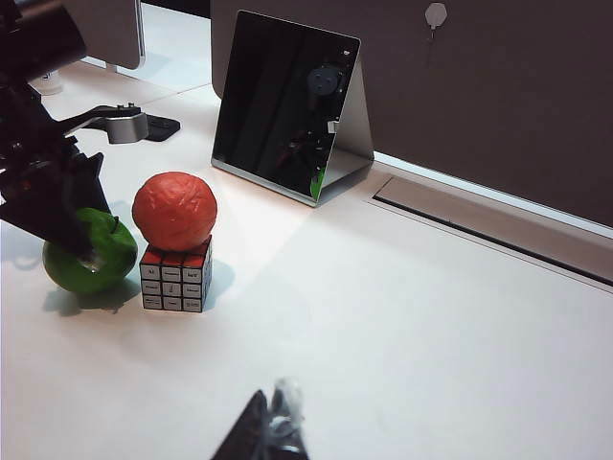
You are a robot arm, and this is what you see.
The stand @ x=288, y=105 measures 238 mm across.
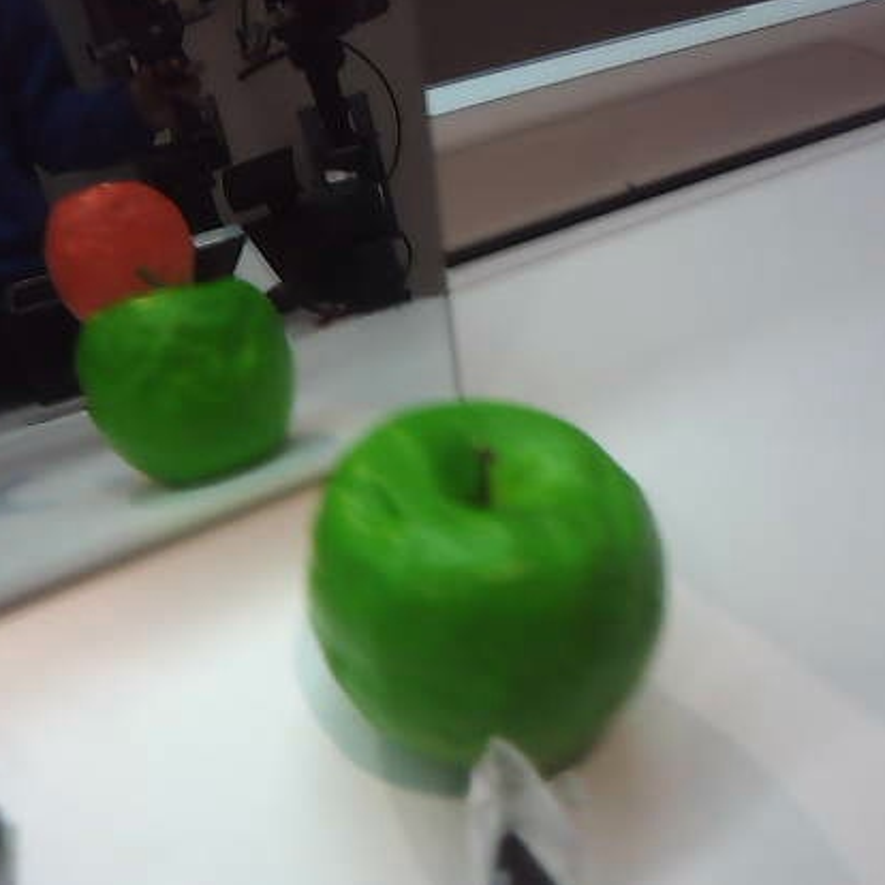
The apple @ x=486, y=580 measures 76 mm across.
